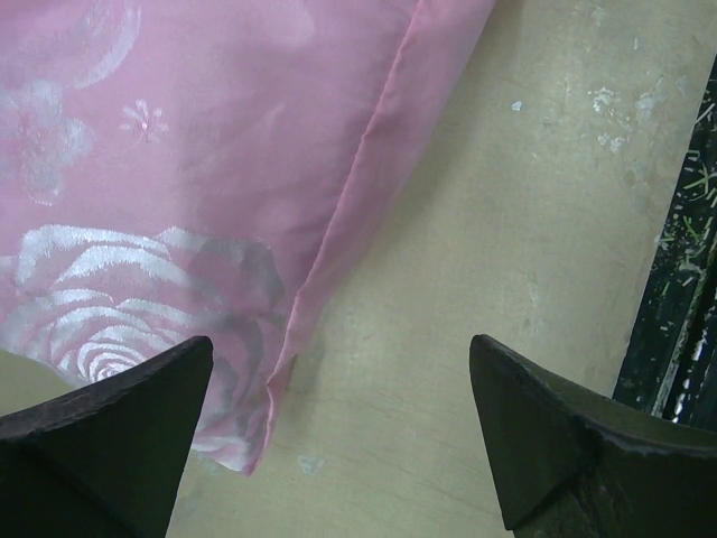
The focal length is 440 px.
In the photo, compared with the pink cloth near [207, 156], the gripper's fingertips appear lower.
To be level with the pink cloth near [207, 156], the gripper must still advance 0.052 m.
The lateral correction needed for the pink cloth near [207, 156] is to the left.
